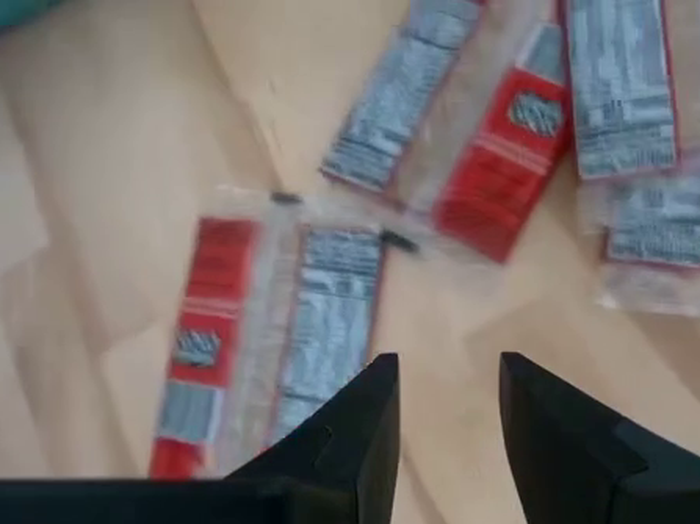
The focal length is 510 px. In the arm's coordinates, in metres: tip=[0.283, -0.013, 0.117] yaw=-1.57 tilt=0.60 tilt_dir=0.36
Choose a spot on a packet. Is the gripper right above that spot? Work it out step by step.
Packet: pixel (271, 335)
Going straight down, the gripper lands at: (493, 379)
Error right in the image ≈ -0.106 m
Error up in the image ≈ 0.021 m
Image right, in the arm's axes = (cos(yaw), sin(yaw)) = (cos(-1.57), sin(-1.57)) = (0.001, -1.000)
Image up, in the arm's axes = (-sin(yaw), cos(yaw)) = (1.000, 0.001)
Move = error right × image right + error up × image up = -0.106 × (0.001, -1.000) + 0.021 × (1.000, 0.001) = (0.021, 0.106) m
Goal = tip + move = (0.283, -0.013) + (0.021, 0.106) = (0.304, 0.093) m
Distance to move = √(0.021² + 0.106²) = 0.108 m
Lined up (within 0.02 m)? 0.108 ≥ 0.02, so no
